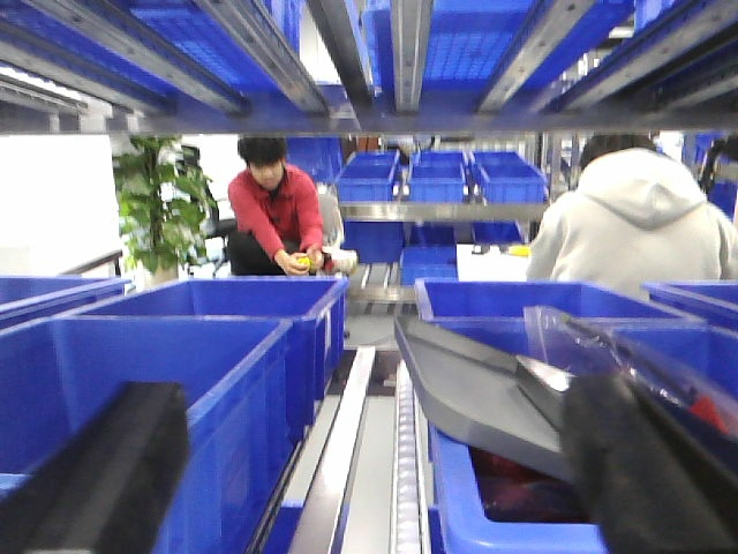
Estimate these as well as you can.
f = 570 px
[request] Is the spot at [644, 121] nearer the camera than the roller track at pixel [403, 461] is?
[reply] Nope
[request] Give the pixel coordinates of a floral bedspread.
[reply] No floral bedspread in this image
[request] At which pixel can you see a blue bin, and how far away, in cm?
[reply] [150, 353], 79.1 cm
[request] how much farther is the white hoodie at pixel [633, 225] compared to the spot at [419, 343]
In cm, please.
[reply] 82.6 cm
